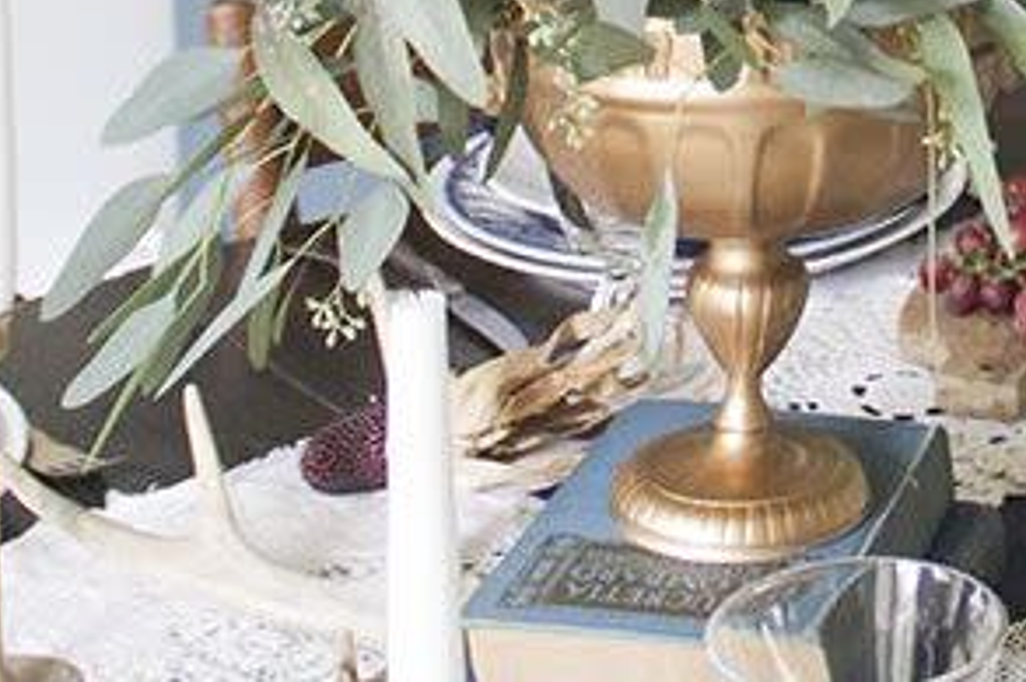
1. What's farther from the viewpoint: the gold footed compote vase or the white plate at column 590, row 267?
The white plate.
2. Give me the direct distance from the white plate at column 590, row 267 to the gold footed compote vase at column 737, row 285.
0.37 m or so.
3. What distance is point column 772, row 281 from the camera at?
Somewhere near 1.73 m.
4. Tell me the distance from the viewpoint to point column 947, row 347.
1.95 m, roughly.
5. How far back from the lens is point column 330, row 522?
Its depth is about 1.81 m.
